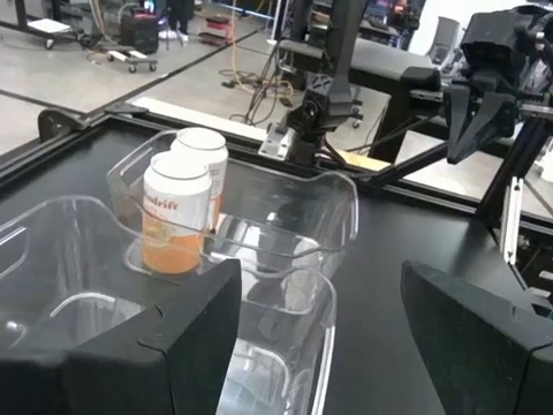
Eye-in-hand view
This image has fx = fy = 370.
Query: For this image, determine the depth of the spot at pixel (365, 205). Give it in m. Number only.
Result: 0.662
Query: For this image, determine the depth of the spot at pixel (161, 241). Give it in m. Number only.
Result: 0.393
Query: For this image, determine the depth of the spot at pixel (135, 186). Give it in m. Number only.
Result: 0.419
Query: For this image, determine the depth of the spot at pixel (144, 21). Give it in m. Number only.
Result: 4.388
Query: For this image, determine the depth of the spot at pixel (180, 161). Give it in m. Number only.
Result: 0.388
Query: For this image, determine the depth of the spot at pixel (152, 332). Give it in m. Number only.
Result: 0.065
